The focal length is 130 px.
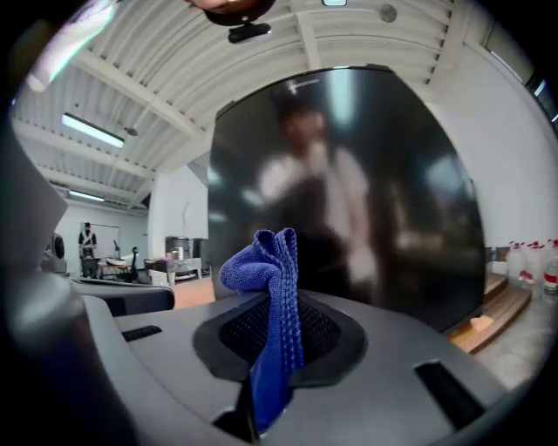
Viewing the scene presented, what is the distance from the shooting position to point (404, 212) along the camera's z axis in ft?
0.336

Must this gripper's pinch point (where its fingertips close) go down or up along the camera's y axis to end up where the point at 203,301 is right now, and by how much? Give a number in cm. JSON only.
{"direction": "down", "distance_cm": 22.1}

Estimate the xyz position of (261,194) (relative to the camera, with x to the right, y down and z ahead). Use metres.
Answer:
(-0.027, -0.036, 0.157)

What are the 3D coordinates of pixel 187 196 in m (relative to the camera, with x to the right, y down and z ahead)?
(-2.647, -0.770, 3.105)

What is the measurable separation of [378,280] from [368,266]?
1.9 centimetres

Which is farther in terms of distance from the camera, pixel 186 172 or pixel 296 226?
pixel 186 172

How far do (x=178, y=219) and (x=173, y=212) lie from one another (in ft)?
0.686

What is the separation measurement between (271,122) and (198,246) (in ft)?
13.089

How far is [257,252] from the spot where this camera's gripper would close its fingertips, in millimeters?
33

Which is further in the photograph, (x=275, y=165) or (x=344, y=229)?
(x=275, y=165)

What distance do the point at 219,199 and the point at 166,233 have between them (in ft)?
11.069

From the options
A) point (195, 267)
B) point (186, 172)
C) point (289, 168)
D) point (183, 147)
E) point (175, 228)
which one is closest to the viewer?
point (289, 168)

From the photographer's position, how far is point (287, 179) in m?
0.147

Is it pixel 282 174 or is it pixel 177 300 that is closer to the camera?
pixel 282 174

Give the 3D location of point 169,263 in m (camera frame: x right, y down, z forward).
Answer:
(-1.332, 0.459, 1.224)

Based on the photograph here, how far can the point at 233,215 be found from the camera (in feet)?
0.557

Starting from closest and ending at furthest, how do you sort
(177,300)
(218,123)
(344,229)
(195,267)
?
1. (344,229)
2. (218,123)
3. (177,300)
4. (195,267)

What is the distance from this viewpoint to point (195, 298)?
16.20 inches

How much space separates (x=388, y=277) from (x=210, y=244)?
0.226 metres

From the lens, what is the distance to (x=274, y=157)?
155 mm

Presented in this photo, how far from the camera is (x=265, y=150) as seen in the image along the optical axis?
161mm

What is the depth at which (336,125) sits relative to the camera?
0.434 feet

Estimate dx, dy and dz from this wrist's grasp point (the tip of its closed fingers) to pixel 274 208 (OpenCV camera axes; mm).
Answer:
(-4, -71, 43)

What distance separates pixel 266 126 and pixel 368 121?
13.8 centimetres

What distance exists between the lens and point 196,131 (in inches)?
62.69

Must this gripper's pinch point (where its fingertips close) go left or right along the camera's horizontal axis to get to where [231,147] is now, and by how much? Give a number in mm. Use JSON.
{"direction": "left", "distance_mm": 77}

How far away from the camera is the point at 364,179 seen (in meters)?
0.118
